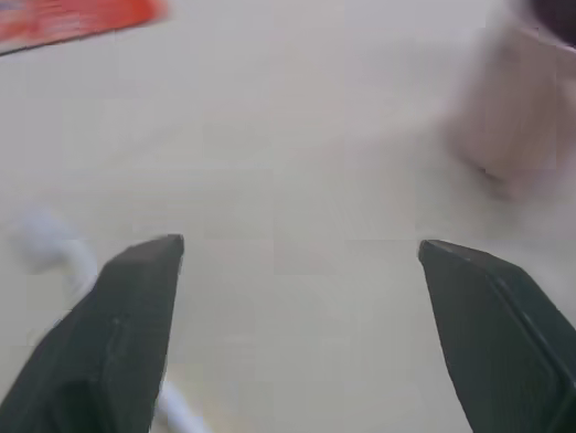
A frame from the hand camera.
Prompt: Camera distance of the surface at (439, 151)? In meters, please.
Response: Around 0.286 m.

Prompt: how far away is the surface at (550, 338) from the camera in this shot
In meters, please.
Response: Around 0.063 m.

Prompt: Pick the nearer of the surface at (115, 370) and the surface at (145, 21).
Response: The surface at (115, 370).

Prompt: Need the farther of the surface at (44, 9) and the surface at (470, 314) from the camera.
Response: The surface at (44, 9).

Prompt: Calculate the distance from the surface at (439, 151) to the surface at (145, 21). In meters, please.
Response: Around 0.260 m.

